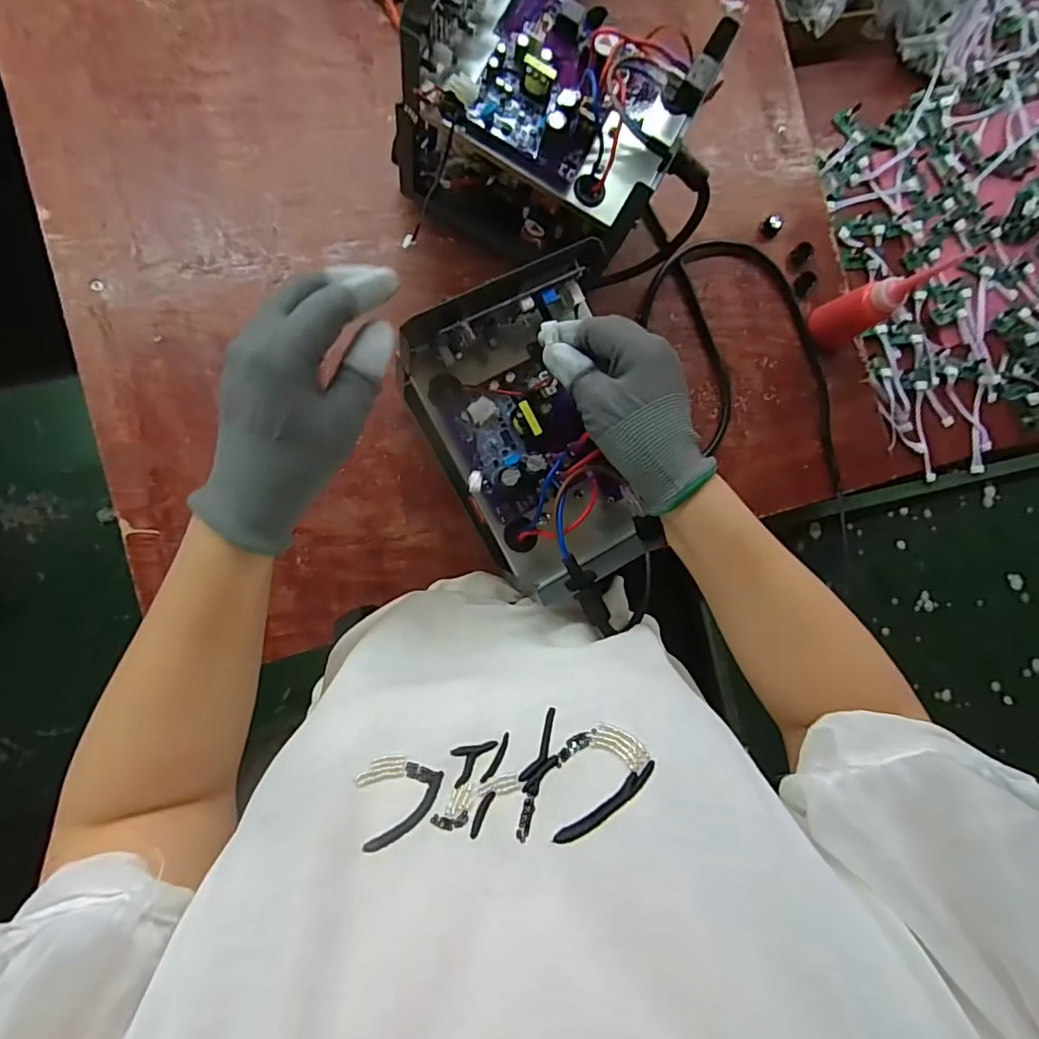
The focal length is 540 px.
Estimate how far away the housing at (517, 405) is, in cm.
39.1
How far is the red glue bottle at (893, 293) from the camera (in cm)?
53.5
